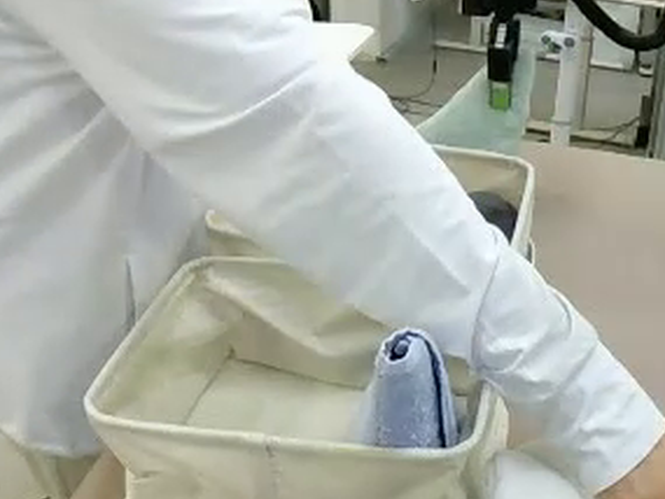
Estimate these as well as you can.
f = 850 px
Q: Is the blue towel @ x=411, y=390 nearer the camera than point x=472, y=169 is?
A) Yes
B) No
A: A) Yes
Q: Distance of point x=642, y=213 from the lens?
A) 102.9 cm
B) 70.0 cm
C) 47.7 cm
A: A) 102.9 cm
Q: How far from point x=544, y=411 is the blue towel @ x=411, y=390?
A) 17.8 cm
B) 9.2 cm
A: B) 9.2 cm
Q: What's the camera's distance to point x=381, y=250?
A) 49.4 cm
B) 78.4 cm
C) 124.3 cm
D) 31.1 cm
A: A) 49.4 cm
Q: How much distance separates the camera from point x=649, y=232?
A) 98.4 cm
B) 57.3 cm
A: A) 98.4 cm
Q: Depth estimate for point x=491, y=73, please.
A) 191.5 cm
B) 750.8 cm
C) 96.7 cm
D) 379.1 cm
A: C) 96.7 cm
